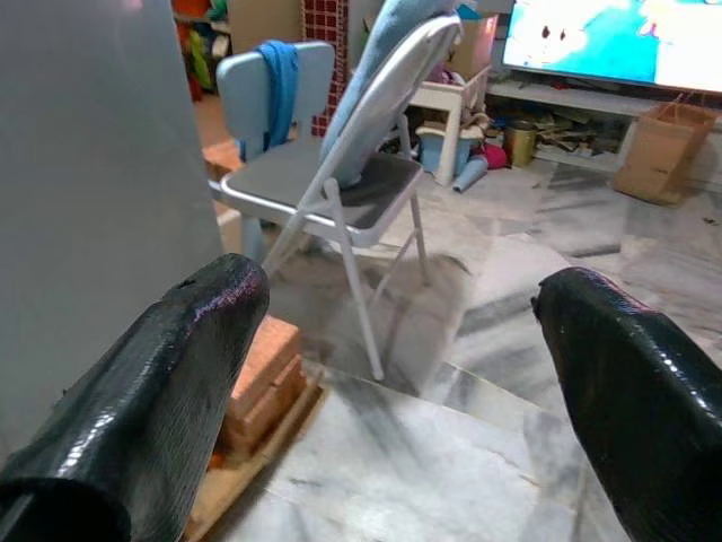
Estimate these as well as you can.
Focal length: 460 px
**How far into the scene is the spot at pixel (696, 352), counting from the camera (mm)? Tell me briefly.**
66 mm or so.

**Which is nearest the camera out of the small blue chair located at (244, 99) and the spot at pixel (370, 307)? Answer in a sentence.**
It looks like the small blue chair located at (244, 99) is nearer.

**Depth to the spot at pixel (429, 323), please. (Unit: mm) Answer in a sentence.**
The spot at pixel (429, 323) sits about 1233 mm away.

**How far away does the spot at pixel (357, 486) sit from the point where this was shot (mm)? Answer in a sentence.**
That's 872 mm.

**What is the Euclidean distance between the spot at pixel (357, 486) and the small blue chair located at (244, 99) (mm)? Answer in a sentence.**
It's about 858 mm.

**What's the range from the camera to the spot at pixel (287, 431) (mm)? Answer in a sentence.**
The spot at pixel (287, 431) sits about 926 mm away.

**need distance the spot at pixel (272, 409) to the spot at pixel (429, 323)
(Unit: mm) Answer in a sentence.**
It's about 503 mm.

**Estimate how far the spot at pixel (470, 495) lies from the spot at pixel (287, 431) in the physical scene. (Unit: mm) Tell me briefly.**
Approximately 378 mm.

